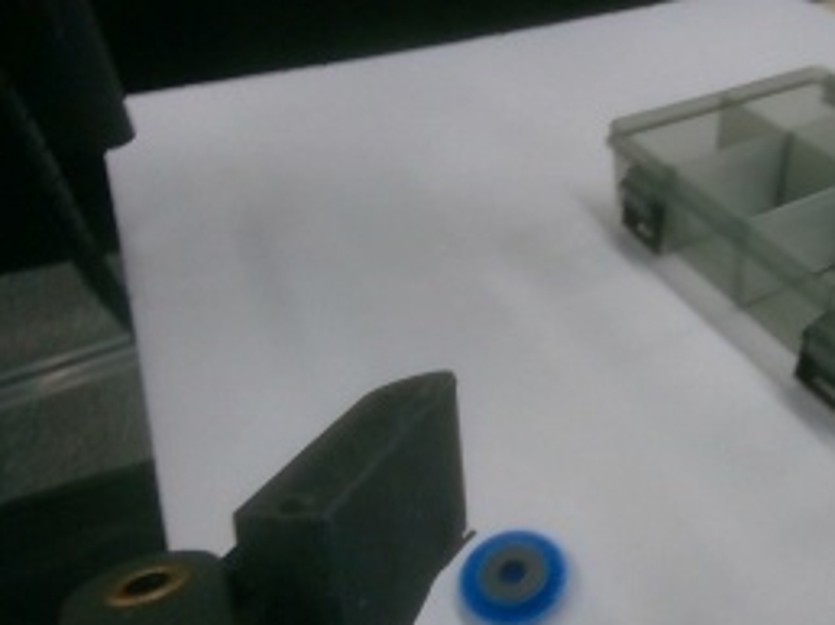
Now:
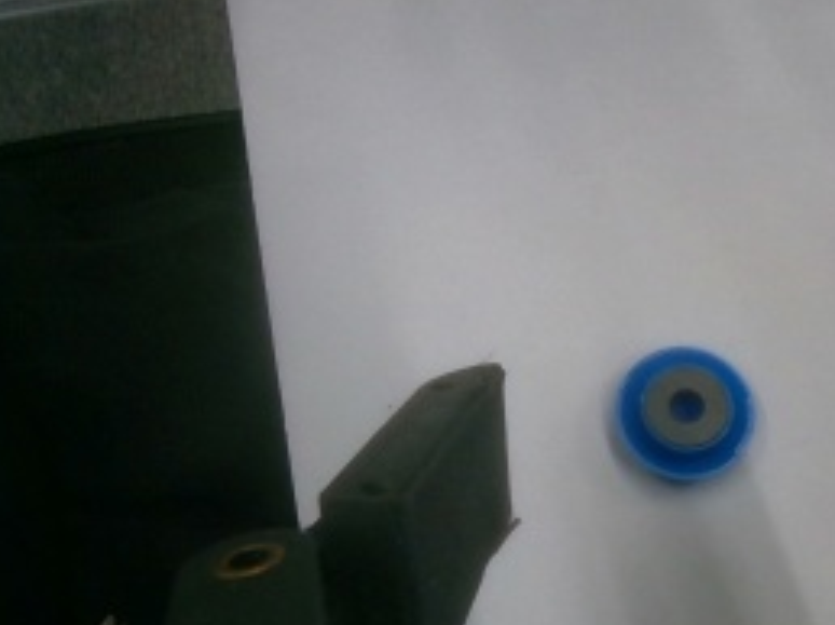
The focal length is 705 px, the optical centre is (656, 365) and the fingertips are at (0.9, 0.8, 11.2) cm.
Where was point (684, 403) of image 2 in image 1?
[510, 570]
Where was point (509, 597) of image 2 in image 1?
out of view
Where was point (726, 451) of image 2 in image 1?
[545, 600]
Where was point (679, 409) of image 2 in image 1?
[506, 574]
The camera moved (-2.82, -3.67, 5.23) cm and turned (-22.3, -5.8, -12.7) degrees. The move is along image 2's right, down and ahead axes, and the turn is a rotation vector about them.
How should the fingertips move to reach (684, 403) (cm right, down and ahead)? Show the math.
Match in image 1: (510, 570)
Lens distortion: small
With the camera's turn undone = (510, 570) rotated by (22.3, 5.8, 12.7) degrees = (577, 263)
Disparity in y = 263 - 403 = -140 px
Pixels from centre = 263 - 365 = -102 px
Depth = (focal length * move down - pixels from centre * move ahead) / disparity = (705 * (-3.67) - (-102) * 5.23) / (-140) = (-2587.35 - (-533.46)) / (-140) = -2053.89 / (-140) = 14.7 cm
Right of the camera = (x - centre x) * depth / focal length = (684 - 656) * 14.7 / 705 = 0.6 cm
Down from the camera = (y - centre y) * depth / focal length = (403 - 365) * 14.7 / 705 = 0.8 cm
Offset = (right, down, depth) - fingertips = (0.6, 0.8, 14.7) - (0.9, 0.8, 11.2) = (-0.3, 0.0, 3.5) cm
Would closing now pinch that exact spot? no
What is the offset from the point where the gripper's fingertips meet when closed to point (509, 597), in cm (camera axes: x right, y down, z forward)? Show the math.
Match in image 1: out of view, so can't triangulate
Depth by eye ≈ 13.7 cm
Right of the camera = (x - centre x) * depth / focal length = (509 - 656) * 13.7 / 705 = -2.9 cm
Down from the camera = (y - centre y) * depth / focal length = (597 - 365) * 13.7 / 705 = 4.5 cm
Offset = (right, down, depth) - fingertips = (-2.9, 4.5, 13.7) - (0.9, 0.8, 11.2) = (-3.8, 3.7, 2.5) cm
Would closing now pinch that exact spot? no
